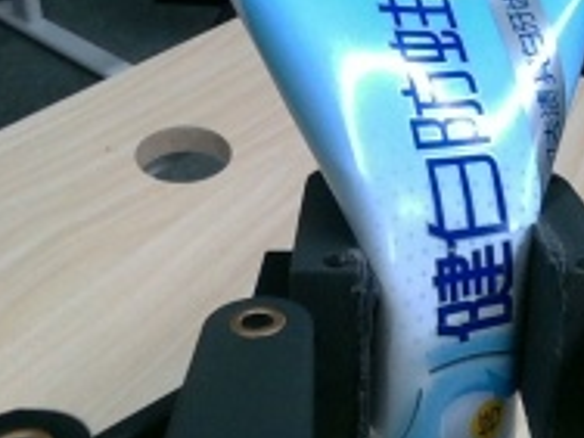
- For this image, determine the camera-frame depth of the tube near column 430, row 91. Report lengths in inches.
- about 3.3 in
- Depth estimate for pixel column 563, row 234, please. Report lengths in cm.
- about 7.9 cm
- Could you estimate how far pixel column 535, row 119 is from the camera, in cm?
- about 8.4 cm
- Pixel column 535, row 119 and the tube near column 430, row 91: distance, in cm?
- about 1.4 cm
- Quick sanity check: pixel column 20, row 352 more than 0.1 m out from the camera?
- yes
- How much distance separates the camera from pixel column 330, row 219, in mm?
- about 88 mm
